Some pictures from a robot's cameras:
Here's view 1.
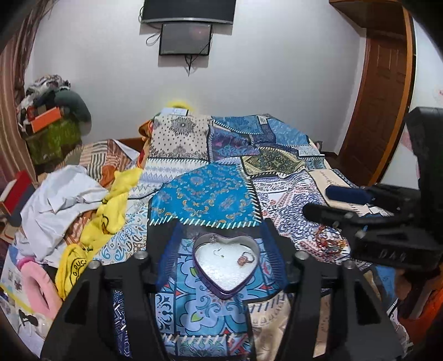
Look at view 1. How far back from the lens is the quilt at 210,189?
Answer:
376 mm.
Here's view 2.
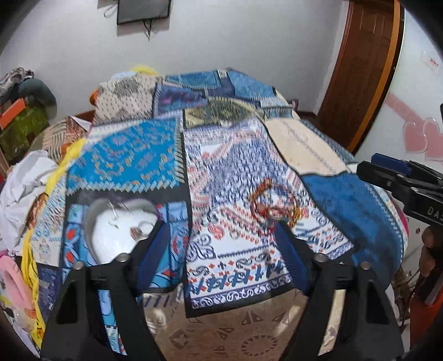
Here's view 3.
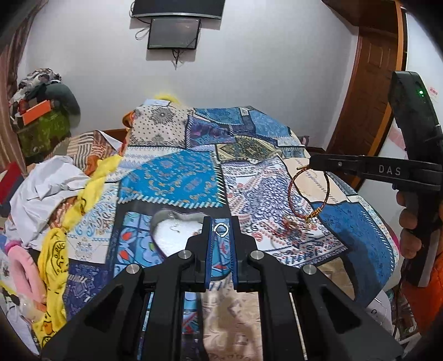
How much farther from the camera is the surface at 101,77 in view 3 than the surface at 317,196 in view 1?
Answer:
663 mm.
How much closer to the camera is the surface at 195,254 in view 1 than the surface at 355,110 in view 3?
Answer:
1202 mm.
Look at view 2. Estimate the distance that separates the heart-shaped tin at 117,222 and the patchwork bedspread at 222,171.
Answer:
154 mm.
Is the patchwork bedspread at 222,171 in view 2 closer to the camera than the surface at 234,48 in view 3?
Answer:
Yes.
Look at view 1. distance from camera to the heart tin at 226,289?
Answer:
183 mm.
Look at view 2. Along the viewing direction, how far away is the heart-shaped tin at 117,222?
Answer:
170 mm.
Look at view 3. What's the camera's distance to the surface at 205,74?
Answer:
1271 mm.
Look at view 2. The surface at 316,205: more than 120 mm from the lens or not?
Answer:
Yes.
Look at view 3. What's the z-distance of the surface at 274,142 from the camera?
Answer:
713 mm.
